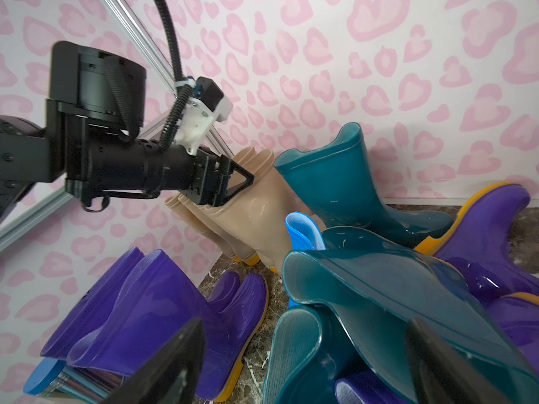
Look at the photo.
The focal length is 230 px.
How far should I advance the hand so its fingertips are level with the dark teal boot at (326,174)?
A. 8.8 centimetres
B. 16.1 centimetres
C. 29.3 centimetres
C
Please tell me the depth of the purple boot at (475,247) as seen from the camera.
A. 75.1 centimetres
B. 160.4 centimetres
C. 35.2 centimetres
C
I need to line up with the dark teal boot at (326,174). How far sideways?
A. left 3.7 centimetres
B. right 3.7 centimetres
B
What side-to-side motion aligns the claw with the purple boot at (475,247)?
A. left 26.2 centimetres
B. right 26.2 centimetres
B
